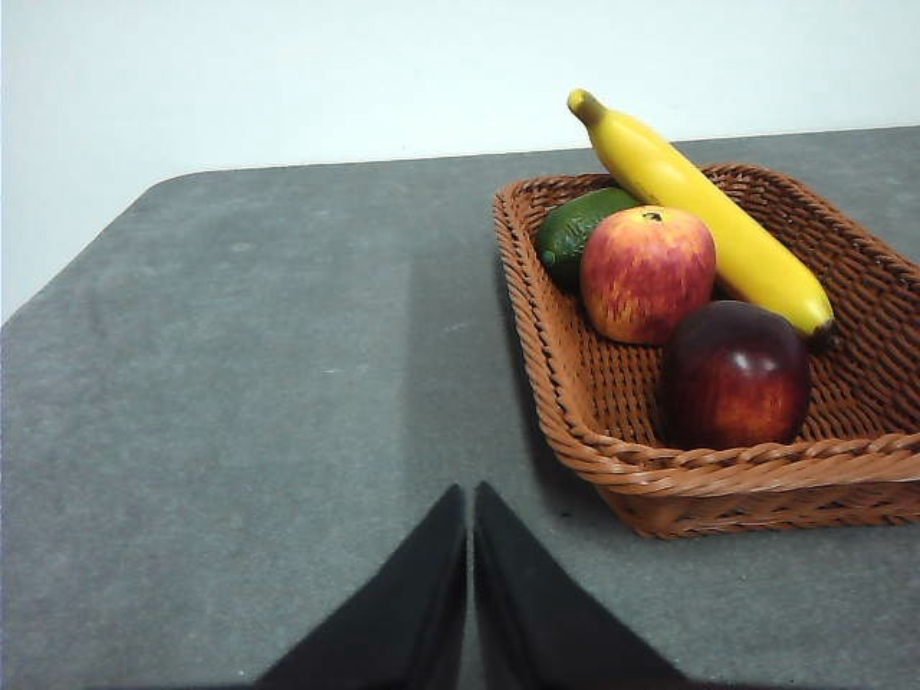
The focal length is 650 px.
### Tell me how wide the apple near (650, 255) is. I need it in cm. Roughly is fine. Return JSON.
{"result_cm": 7}

